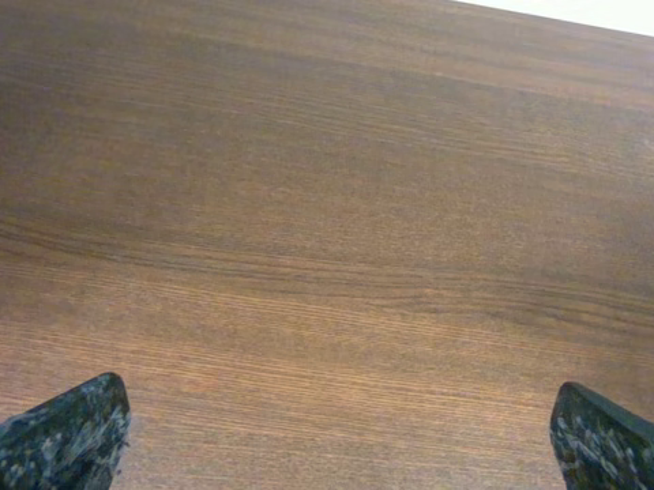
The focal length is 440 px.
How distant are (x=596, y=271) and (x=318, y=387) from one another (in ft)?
0.867

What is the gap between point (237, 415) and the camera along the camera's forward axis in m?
0.303

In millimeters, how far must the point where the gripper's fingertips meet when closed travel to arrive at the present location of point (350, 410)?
230

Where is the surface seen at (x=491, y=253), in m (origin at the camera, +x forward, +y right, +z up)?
(0.379, 0.143, -0.008)

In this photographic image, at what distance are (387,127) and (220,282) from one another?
0.733 ft

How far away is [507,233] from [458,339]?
0.115 m

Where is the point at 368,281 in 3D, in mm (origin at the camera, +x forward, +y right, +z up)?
(357, 34, -29)

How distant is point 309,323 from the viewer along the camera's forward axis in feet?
1.105

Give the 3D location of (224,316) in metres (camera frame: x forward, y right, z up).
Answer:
(0.334, -0.076, -0.053)

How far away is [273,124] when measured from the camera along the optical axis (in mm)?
427

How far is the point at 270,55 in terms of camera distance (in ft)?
1.546

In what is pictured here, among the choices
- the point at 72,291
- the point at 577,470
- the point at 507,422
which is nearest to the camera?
the point at 577,470

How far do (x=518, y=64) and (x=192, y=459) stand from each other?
51.1cm

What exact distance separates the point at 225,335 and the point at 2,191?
223mm

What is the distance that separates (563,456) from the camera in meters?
0.090

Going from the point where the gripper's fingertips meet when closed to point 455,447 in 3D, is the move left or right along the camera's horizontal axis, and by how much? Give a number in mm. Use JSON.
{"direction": "right", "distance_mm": 86}

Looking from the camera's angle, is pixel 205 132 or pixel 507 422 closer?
pixel 507 422

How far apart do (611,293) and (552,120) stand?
0.656ft

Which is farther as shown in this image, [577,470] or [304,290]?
[304,290]

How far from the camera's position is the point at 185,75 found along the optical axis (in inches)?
17.59

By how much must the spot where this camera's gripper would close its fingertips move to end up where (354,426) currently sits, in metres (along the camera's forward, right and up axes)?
(0.210, 0.015, -0.092)

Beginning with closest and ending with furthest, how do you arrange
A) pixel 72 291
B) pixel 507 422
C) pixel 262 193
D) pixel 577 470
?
pixel 577 470
pixel 507 422
pixel 72 291
pixel 262 193

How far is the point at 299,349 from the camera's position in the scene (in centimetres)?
32.7

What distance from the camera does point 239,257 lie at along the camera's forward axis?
35.8 cm

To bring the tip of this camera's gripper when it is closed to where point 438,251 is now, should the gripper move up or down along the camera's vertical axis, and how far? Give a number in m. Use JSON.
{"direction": "up", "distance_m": 0.029}

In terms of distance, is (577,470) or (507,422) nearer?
(577,470)

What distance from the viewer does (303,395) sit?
0.312 metres
